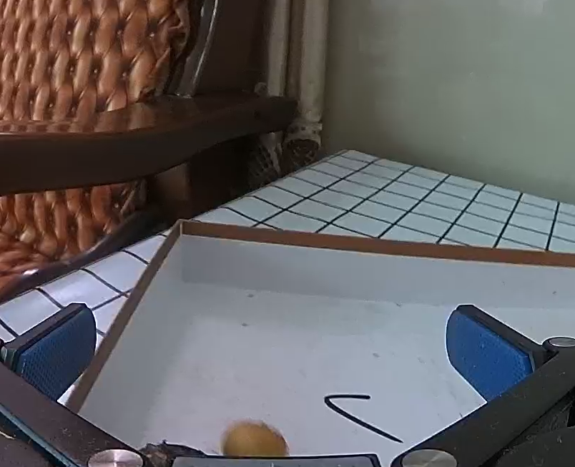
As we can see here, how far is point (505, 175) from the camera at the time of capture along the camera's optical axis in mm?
629

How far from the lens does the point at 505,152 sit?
2.042 feet

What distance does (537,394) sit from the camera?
0.257ft

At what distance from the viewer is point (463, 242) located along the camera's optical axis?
45.8 cm

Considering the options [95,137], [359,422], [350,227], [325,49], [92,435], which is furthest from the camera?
[325,49]

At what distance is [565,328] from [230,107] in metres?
0.395

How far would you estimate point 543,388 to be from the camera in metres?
0.079

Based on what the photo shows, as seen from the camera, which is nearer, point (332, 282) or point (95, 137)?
point (332, 282)

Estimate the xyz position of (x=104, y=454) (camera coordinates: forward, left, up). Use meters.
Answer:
(0.065, 0.024, -0.030)

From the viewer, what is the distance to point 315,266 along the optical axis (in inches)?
13.50

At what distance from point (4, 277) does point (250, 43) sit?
43.1 cm

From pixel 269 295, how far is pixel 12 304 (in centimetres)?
16.8

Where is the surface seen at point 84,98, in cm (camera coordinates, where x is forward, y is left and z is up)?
(63.8, 26.2, 17.0)

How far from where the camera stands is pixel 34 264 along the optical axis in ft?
2.152

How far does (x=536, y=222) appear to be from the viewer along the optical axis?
508 millimetres

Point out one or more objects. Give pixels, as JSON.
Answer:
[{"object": "small yellowish-brown fruit", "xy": [252, 438]}]

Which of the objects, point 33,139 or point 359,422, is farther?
point 33,139

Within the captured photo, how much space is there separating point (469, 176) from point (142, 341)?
1.690 feet
